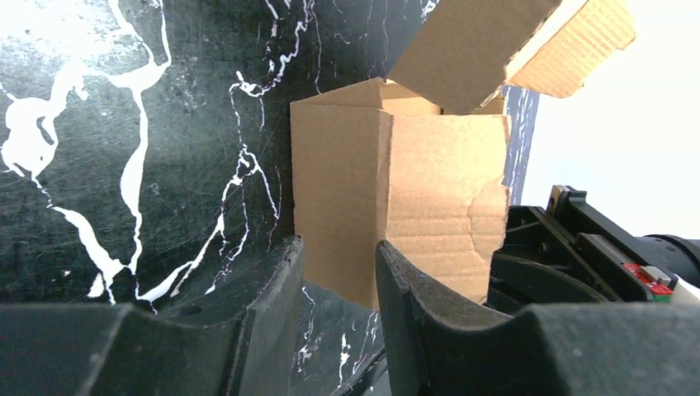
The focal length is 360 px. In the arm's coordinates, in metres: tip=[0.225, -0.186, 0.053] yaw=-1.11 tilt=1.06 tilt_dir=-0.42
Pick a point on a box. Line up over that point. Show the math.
Box: pixel (399, 139)
Spot straight below the gripper: (271, 224)
Gap right in the image ≈ 0.015 m
Gap up in the image ≈ 0.043 m
Image right, in the arm's axes = (cos(yaw), sin(yaw)) = (cos(-1.11), sin(-1.11)) = (0.445, -0.896)
Image up, in the arm's axes = (-sin(yaw), cos(yaw)) = (0.896, 0.445)
Move = gap right × image right + gap up × image up = 0.015 × (0.445, -0.896) + 0.043 × (0.896, 0.445) = (0.045, 0.006) m
New position = tip + move = (0.225, -0.186) + (0.045, 0.006) = (0.270, -0.180) m
Distance to move = √(0.045² + 0.006²) = 0.045 m
Already lined up (within 0.02 m)? 0.045 ≥ 0.02, so no
